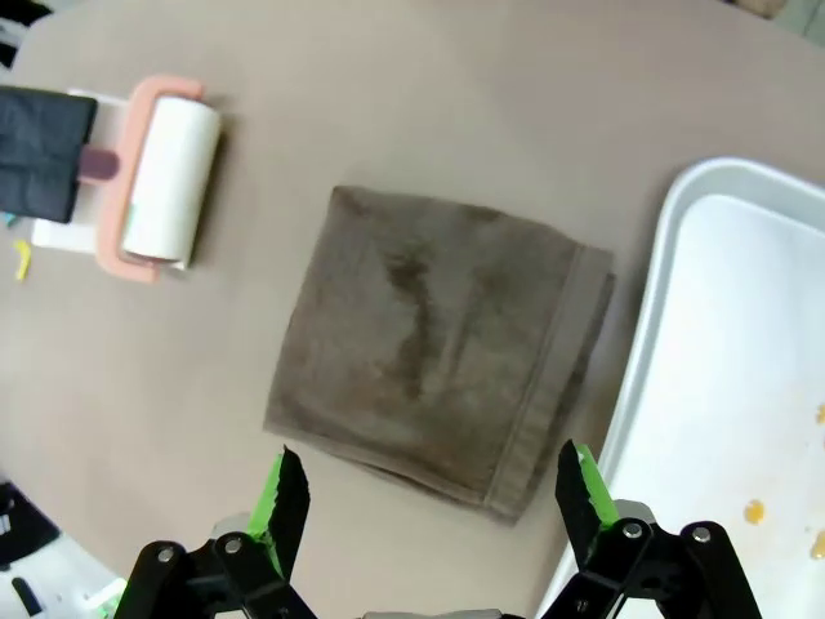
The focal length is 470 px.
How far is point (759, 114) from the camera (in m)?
0.212
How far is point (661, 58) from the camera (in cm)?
22.7
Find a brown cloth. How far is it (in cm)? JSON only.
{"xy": [426, 350], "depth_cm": 26.0}
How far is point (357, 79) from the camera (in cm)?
27.8
